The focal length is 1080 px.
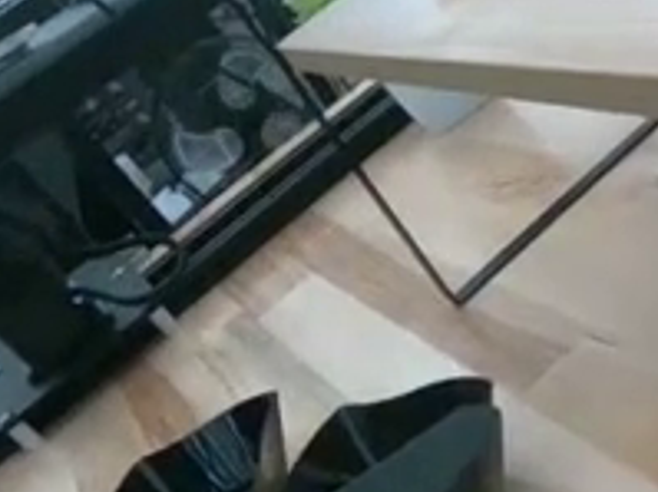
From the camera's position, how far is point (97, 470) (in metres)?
0.620

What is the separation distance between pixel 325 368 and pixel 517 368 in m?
0.135

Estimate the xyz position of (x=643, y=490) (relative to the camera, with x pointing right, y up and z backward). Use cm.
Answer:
(9.9, -7.9, -33.3)

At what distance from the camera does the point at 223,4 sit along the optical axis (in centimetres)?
123.7

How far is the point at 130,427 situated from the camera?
64.4cm

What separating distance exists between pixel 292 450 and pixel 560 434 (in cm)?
15.6

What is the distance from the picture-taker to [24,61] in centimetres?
120.0

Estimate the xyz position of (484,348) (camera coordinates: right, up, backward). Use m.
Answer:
(0.067, -0.045, -0.468)

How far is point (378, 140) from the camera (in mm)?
780

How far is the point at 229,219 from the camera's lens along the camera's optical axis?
30.76 inches

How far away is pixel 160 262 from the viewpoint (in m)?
0.778

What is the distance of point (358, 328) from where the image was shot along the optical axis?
563mm

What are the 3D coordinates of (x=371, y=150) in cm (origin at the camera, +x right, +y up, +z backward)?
(3.2, 6.7, -77.9)

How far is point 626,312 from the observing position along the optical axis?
1.373ft

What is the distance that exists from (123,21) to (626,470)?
954 mm

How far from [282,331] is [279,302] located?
43mm
